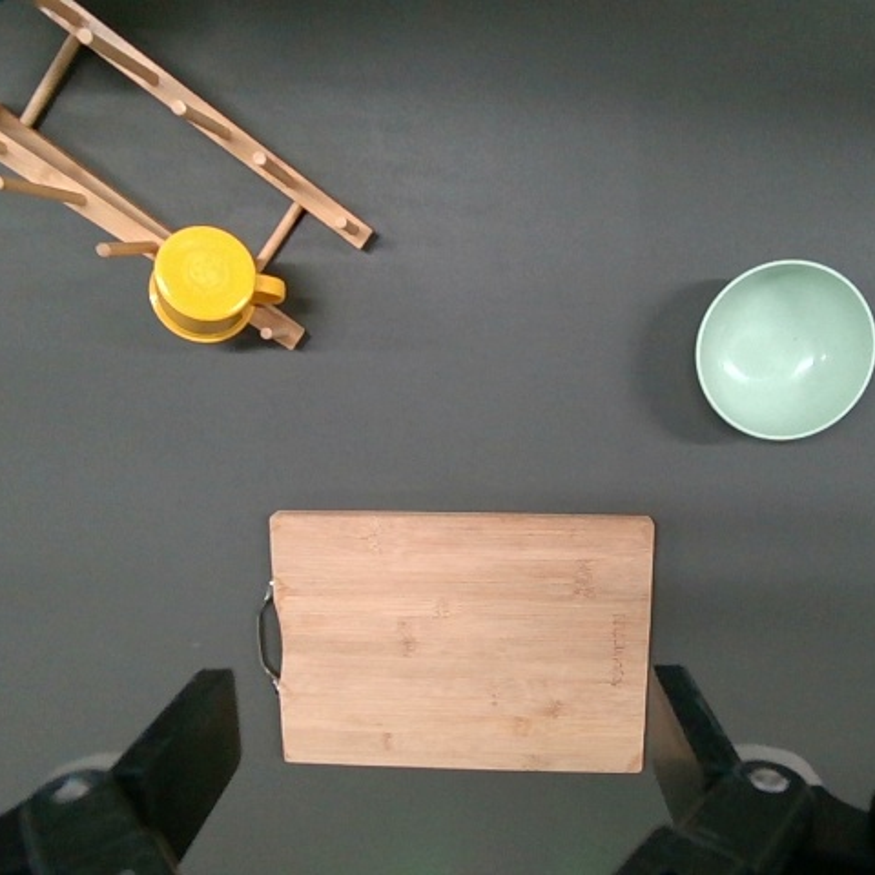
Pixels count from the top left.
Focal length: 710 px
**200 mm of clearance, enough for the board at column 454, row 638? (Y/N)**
N

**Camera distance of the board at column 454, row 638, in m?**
0.625

